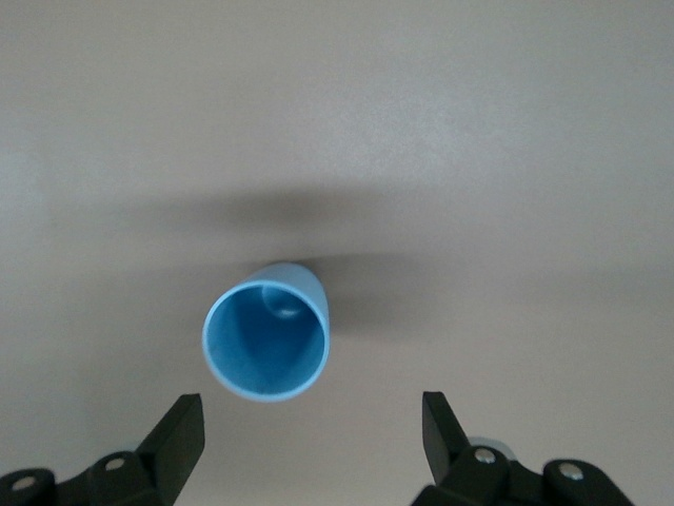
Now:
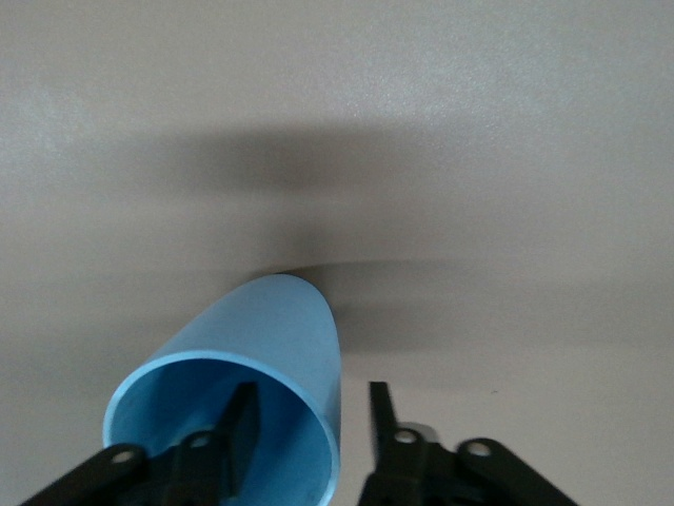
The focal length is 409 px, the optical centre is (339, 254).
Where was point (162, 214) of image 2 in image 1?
[211, 227]
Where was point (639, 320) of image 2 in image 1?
[516, 291]
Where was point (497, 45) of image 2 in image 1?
[416, 126]
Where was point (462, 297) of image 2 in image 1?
[405, 278]
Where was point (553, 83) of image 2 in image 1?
[450, 147]
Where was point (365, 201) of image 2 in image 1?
[342, 217]
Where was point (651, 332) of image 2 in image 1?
[523, 298]
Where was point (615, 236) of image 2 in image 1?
[495, 237]
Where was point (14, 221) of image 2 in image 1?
[110, 233]
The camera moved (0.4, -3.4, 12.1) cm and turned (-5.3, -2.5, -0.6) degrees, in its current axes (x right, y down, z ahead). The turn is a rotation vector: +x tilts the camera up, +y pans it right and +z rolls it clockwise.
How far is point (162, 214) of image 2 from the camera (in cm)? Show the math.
Match in image 1: (211, 227)
Lens distortion: small
With the camera's turn undone = (211, 227) rotated by (5.3, 2.5, 0.6) degrees = (230, 188)
Shift in x = 230 - 162 = 68 px
Pixels from centre = 230 - 339 = -109 px
Depth = (focal length * move right - pixels from centre * move ahead) / shift = (409 * 0.4 - (-109) * 12.1) / 68 = (163.6 - (-1318.9)) / 68 = 1482.5 / 68 = 21.8 cm
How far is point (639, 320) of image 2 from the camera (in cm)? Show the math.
Match in image 1: (516, 291)
Lens distortion: small
With the camera's turn undone = (516, 291) rotated by (5.3, 2.5, 0.6) degrees = (537, 255)
Shift in x = 537 - 639 = -102 px
Pixels from centre = 537 - 339 = 198 px
Depth = (focal length * move right - pixels from centre * move ahead) / shift = (409 * 0.4 - 198 * 12.1) / (-102) = (163.6 - 2395.8) / (-102) = -2232.2 / (-102) = 21.9 cm
